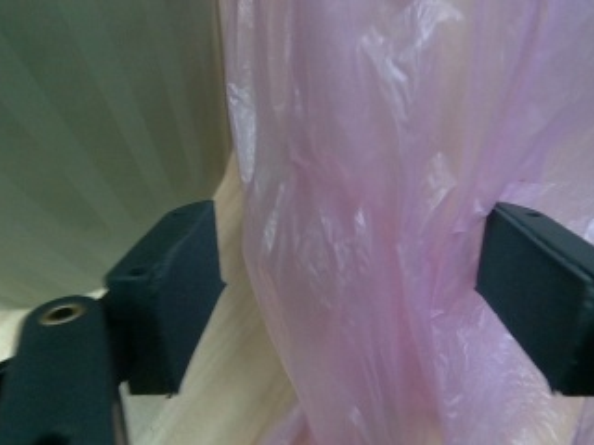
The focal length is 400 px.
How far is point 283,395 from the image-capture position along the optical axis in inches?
5.32

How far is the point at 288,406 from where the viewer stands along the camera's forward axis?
0.132 m

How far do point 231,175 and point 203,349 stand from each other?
79 mm

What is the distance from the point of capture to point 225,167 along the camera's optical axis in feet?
0.610

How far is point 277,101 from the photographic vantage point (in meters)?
0.142

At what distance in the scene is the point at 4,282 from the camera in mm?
146

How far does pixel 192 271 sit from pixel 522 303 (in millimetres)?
69

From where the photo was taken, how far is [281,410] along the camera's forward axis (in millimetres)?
136

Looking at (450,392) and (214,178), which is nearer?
(450,392)

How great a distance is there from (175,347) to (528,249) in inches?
2.84

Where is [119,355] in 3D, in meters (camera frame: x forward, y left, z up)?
(0.071, 0.030, -0.023)

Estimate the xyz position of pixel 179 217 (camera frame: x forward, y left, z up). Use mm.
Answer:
(93, 27, 1)

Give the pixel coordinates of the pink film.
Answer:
(368, 232)

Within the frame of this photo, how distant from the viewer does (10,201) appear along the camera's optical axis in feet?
0.380

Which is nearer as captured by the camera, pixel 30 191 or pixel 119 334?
pixel 119 334

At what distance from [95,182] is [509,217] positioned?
117mm

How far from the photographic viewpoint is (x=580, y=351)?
0.067m

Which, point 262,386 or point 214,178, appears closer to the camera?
point 262,386
